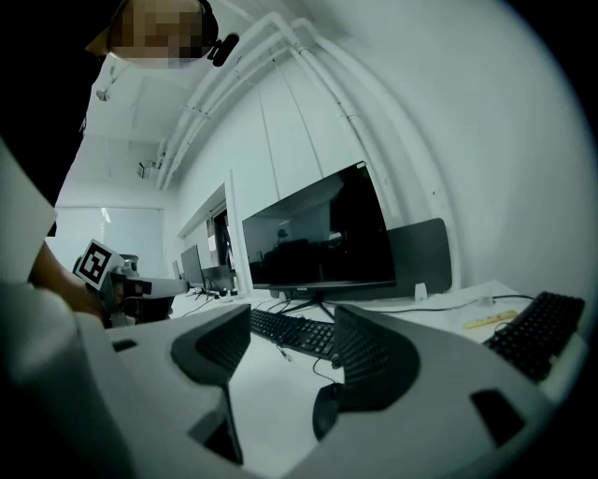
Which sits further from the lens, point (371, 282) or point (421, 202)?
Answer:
Point (421, 202).
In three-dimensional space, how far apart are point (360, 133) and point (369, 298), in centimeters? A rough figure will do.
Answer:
69 centimeters.
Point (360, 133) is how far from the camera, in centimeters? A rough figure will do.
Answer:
50 centimeters.
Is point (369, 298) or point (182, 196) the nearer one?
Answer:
Point (369, 298).
